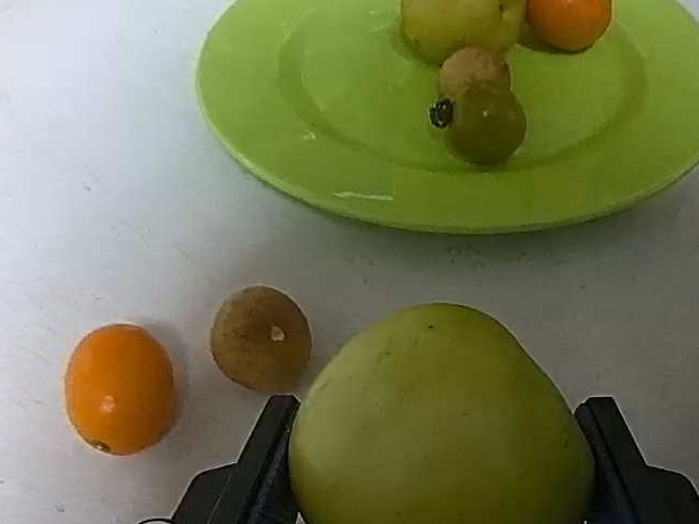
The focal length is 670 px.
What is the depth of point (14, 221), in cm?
22.4
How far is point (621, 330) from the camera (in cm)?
19.6
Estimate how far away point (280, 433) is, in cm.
10.1
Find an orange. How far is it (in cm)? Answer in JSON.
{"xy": [118, 384], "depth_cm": 15.3}
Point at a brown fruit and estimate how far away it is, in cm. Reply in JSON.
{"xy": [263, 345], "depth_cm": 16.7}
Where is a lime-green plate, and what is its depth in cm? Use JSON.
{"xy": [312, 85], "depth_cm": 26.8}
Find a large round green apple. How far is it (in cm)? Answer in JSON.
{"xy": [437, 457], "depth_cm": 8.4}
